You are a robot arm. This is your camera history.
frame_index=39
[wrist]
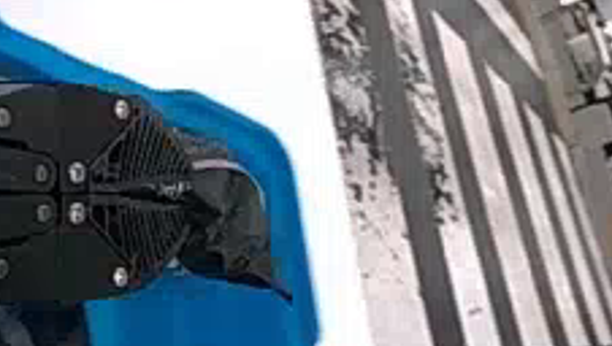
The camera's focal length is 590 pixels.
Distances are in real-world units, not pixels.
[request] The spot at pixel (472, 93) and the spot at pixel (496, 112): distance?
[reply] 0.49 m
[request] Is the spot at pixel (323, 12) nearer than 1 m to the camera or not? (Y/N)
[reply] N
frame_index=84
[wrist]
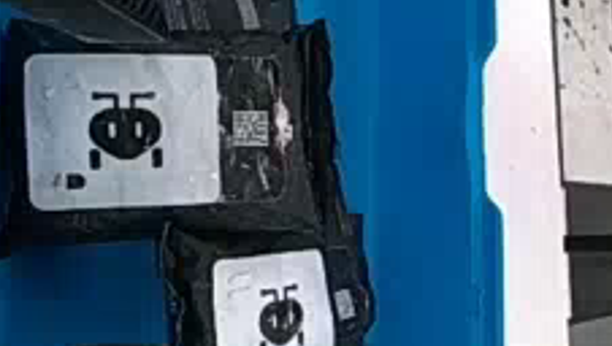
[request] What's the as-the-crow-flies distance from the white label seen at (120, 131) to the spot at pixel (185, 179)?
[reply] 0.03 m
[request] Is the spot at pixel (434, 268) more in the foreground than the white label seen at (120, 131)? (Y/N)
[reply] N
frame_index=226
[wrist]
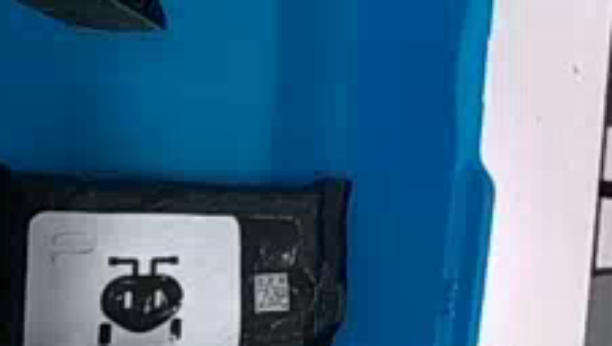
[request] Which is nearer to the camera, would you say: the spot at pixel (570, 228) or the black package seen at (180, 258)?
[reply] the black package seen at (180, 258)
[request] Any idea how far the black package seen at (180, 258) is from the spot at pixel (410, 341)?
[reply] 0.10 m
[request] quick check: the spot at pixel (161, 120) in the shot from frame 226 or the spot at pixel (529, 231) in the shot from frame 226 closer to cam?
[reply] the spot at pixel (161, 120) in the shot from frame 226
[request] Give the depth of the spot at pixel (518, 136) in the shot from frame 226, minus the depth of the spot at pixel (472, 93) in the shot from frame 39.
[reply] -3.54 m
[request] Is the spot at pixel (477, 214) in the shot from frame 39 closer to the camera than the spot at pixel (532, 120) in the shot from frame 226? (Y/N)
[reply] N
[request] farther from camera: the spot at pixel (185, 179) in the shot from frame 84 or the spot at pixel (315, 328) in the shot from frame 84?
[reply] the spot at pixel (315, 328) in the shot from frame 84
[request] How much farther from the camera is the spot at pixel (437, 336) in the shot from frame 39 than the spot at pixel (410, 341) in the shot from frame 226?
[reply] 1.99 m
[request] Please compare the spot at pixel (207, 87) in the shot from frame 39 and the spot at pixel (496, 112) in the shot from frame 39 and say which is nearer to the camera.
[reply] the spot at pixel (207, 87) in the shot from frame 39
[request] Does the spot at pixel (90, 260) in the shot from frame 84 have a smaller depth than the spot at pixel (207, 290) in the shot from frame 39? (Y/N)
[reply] Y
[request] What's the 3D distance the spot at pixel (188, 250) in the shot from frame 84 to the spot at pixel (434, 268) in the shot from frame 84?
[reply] 0.14 m
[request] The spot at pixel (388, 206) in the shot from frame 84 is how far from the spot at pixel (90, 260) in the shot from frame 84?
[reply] 0.16 m
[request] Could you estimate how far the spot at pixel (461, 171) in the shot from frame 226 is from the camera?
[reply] 0.22 m
